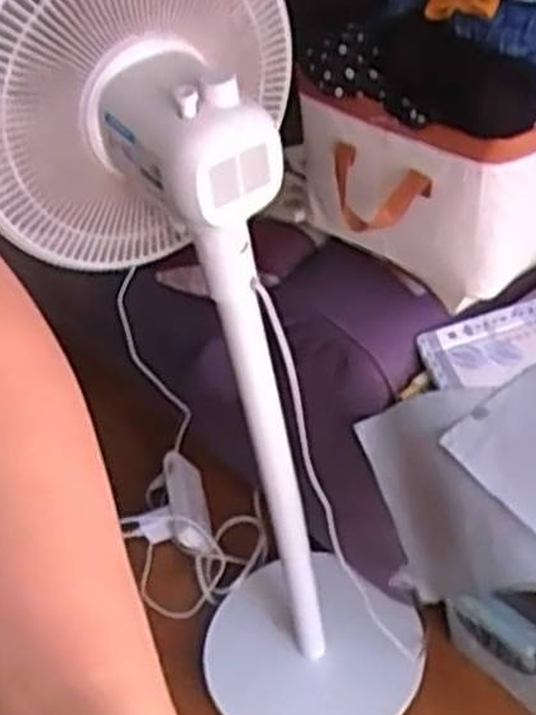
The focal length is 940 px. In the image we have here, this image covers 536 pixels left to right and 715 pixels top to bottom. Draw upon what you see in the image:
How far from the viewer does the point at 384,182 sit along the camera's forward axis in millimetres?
1009

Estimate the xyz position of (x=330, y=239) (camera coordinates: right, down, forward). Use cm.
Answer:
(7.9, -14.9, 119.3)

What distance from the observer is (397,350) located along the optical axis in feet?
3.692

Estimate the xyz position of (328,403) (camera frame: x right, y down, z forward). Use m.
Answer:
(0.075, 0.058, 1.172)

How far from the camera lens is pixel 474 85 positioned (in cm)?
89.7

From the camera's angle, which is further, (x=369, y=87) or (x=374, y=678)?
(x=374, y=678)

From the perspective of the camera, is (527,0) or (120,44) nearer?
(120,44)

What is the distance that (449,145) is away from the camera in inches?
36.27

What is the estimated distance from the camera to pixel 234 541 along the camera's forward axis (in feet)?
5.307

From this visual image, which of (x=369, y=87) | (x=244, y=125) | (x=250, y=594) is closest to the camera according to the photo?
(x=244, y=125)

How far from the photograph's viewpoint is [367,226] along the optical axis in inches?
39.97

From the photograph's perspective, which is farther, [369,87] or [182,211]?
[369,87]

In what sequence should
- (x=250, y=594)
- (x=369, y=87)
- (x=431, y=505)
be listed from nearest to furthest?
(x=369, y=87)
(x=431, y=505)
(x=250, y=594)

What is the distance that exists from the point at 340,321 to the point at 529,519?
0.336m

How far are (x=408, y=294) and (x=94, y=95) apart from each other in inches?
19.07

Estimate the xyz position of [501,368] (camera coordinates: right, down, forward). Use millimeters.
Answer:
(268, 12, 1070)

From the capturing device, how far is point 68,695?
32.9 cm

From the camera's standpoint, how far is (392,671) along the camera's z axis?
1.369 metres

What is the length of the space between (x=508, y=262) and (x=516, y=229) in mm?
36

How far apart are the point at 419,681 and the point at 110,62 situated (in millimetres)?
1005

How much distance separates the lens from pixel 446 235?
96.7cm

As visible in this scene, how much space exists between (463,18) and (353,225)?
0.782 ft

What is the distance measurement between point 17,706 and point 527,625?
92.2cm
